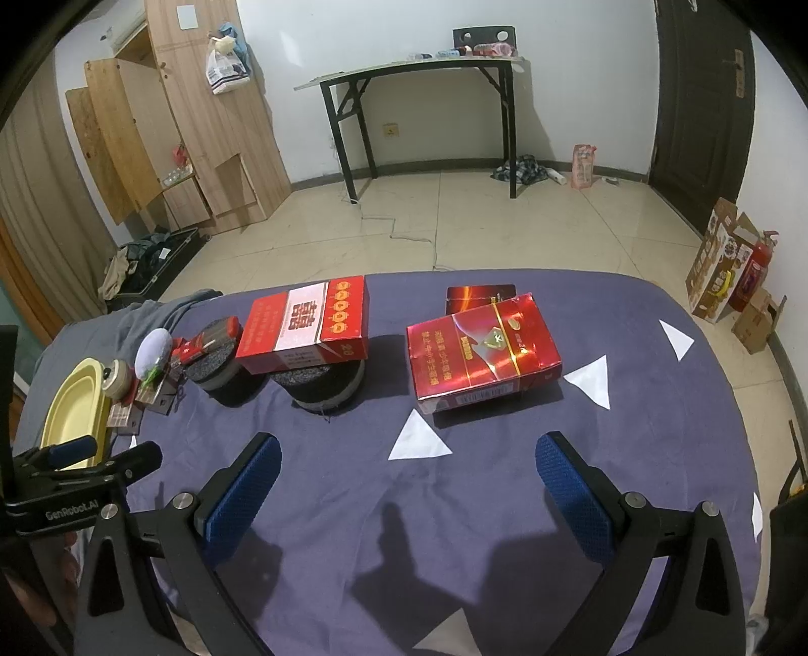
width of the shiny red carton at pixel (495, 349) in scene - 5.5 centimeters.
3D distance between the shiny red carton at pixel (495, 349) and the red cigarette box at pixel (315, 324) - 10.4 centimeters.
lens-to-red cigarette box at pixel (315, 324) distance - 17.7 centimeters.
